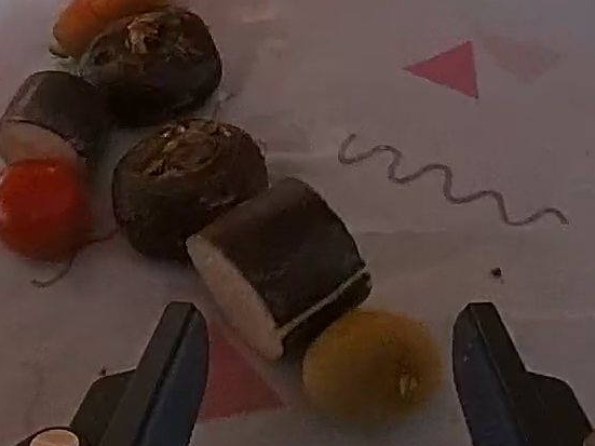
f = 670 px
1. If the camera may only move in a straight line, which of the yellow-green fruit located at [369, 367] or the carrot is the longer trip to bump?
The carrot
2. Going sideways from the left border of the picture to the yellow-green fruit located at [369, 367], would the path cross the carrot's horizontal position?
Yes
3. If a banner gradually covered the image from the bottom up, which of the red tomato located at [36, 206] or the carrot would be hidden first?
The red tomato
4. Camera's view: is rightward or leftward the way to push the red tomato located at [36, 206] so it ends up touching the yellow-green fruit located at [369, 367]?
Rightward
5. If arms enter from the left and right edges of the photo and the nearer arm always does the grasp, should the left arm take the red tomato located at [36, 206]?
Yes
6. If this photo were printed and then turned round through a half circle, which side would the carrot be on, right or left?
Right
